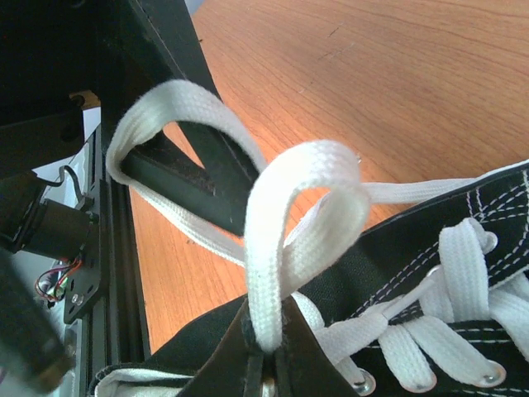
**Is the shoe @ <414, 305> on the gripper's right or left side?
[A] left
[B] right**
[B]

**What depth does the camera see the shoe @ <414, 305> at?
[A] 3.4cm
[B] 9.8cm
[C] 5.8cm**
[B]

